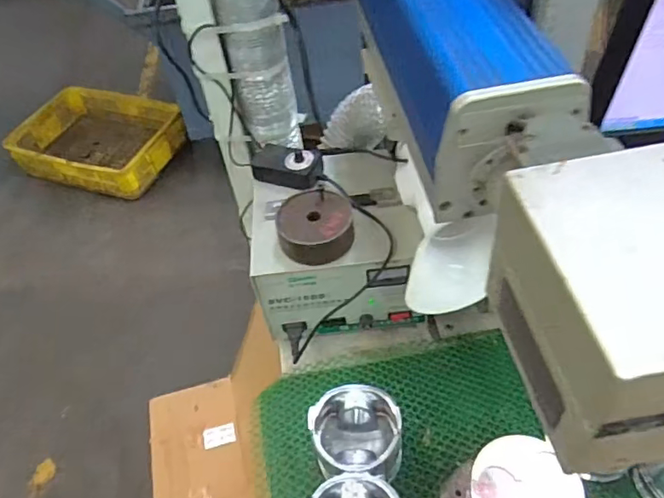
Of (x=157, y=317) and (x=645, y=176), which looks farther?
(x=157, y=317)

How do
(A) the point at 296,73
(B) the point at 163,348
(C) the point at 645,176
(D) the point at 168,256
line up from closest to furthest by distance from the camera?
(C) the point at 645,176
(A) the point at 296,73
(B) the point at 163,348
(D) the point at 168,256

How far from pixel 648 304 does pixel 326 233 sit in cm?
43.1

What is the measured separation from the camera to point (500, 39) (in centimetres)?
36.4

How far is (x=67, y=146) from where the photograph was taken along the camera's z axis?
93.03 inches

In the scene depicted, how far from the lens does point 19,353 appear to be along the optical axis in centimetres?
173.8

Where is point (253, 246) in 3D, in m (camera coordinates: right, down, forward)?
(-0.096, -0.003, 0.675)

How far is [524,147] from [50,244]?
82.85 inches

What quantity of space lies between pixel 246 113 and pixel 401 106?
0.358 meters

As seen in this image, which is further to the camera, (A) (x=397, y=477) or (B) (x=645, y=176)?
(A) (x=397, y=477)

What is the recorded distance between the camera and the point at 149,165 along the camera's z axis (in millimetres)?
2175

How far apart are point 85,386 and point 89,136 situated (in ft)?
3.986

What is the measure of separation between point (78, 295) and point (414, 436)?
1621 mm

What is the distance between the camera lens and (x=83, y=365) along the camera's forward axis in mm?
1713

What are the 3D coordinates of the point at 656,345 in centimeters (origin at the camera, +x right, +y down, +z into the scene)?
(11.5, 3.4, 19.5)

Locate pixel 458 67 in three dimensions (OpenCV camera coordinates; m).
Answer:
(0.080, -0.115, 0.349)

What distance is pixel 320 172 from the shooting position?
0.723 meters

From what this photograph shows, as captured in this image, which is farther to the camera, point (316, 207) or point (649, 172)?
point (316, 207)

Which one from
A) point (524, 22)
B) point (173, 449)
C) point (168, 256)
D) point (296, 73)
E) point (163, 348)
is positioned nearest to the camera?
point (524, 22)

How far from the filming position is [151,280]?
2001 millimetres

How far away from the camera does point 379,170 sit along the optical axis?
74.1 centimetres

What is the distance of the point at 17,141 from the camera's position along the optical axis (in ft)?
7.481

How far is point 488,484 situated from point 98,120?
242.3 centimetres
